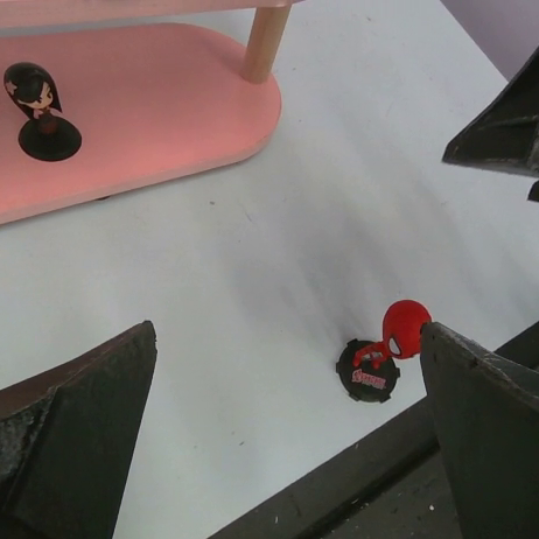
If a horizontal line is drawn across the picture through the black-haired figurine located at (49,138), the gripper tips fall below it.
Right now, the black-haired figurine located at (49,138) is 0.325 m from the gripper tips.
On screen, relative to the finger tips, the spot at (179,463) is lower.
